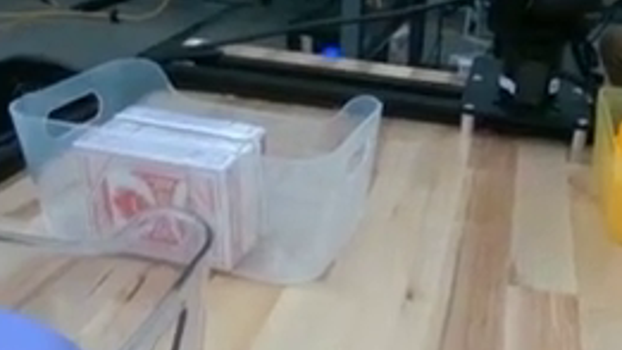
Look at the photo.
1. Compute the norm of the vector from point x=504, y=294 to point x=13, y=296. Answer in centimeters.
Somewhere around 27.7 centimeters.
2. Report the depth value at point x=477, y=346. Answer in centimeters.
40.7 centimeters or so.
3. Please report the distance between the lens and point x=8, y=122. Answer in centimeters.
71.9 centimeters.
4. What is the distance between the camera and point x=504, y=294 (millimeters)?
Somewhere near 459 millimeters.
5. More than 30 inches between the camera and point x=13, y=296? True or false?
False
